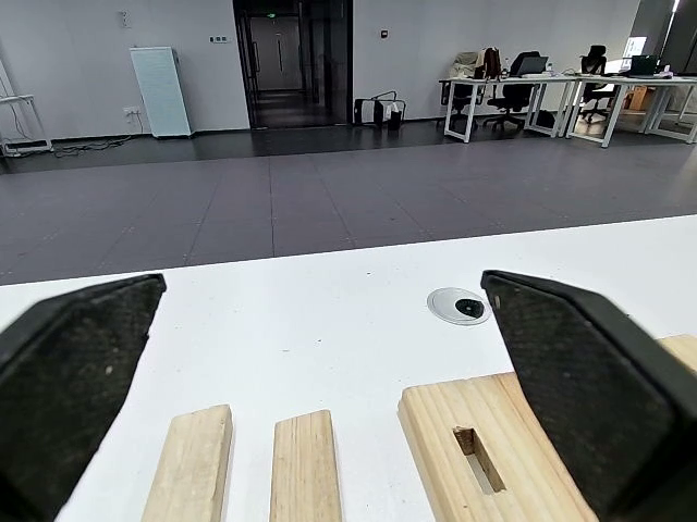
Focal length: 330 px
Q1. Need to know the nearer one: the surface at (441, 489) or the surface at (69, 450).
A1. The surface at (69, 450)

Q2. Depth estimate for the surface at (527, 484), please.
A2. Roughly 17.8 centimetres

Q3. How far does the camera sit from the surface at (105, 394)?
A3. Roughly 7.3 centimetres

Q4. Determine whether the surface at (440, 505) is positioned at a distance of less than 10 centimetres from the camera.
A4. No

